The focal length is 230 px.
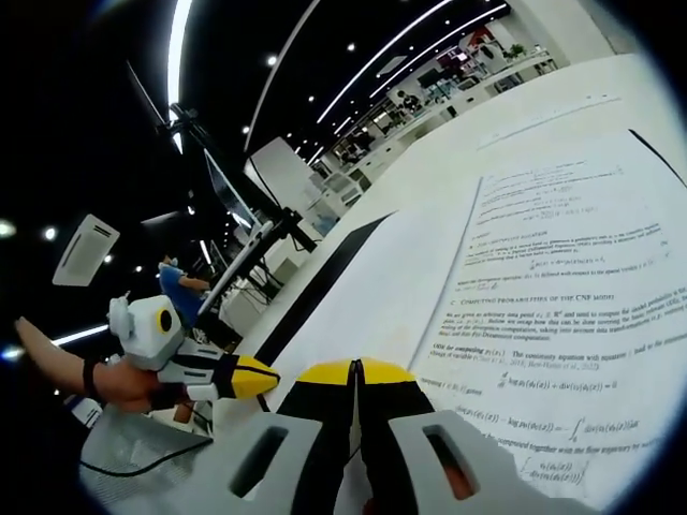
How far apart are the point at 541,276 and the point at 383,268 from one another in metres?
0.158

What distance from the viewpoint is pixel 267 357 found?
0.913 feet

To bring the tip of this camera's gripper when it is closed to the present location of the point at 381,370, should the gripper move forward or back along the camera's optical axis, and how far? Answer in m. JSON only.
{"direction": "back", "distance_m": 0.032}

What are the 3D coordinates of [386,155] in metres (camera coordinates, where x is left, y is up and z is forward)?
(-0.403, 1.251, 2.400)

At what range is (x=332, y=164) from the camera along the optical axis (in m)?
5.079

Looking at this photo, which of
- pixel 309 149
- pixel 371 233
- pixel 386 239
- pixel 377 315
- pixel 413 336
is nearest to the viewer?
pixel 413 336

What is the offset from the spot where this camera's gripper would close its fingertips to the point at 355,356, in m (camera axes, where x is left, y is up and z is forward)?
(0.001, -0.004, 0.024)

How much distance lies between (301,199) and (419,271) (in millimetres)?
4428

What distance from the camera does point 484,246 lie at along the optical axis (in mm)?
133

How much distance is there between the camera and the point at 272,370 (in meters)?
0.209

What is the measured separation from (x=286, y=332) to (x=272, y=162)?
15.612 feet

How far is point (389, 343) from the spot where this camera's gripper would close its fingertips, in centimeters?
2.5

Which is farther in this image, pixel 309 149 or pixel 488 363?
pixel 309 149

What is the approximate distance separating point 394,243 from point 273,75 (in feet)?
11.385

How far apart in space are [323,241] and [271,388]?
43.6cm

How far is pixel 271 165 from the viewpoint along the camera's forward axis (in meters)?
4.191

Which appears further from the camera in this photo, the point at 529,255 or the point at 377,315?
the point at 377,315

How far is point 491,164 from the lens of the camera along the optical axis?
0.226 meters

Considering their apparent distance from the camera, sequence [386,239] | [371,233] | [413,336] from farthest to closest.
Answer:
[371,233], [386,239], [413,336]

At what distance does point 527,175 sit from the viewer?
0.466ft

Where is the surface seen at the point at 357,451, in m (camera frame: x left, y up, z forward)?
(-0.003, -0.094, 0.085)

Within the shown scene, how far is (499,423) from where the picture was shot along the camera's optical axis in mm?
54

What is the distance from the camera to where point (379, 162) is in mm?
2544

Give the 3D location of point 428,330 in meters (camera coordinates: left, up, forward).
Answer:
(-0.044, -0.039, 0.120)

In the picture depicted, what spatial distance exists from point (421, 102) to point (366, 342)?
5975mm

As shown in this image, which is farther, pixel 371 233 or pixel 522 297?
pixel 371 233

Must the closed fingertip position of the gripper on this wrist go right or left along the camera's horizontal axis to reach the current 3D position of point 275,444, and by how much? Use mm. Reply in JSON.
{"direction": "left", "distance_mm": 27}
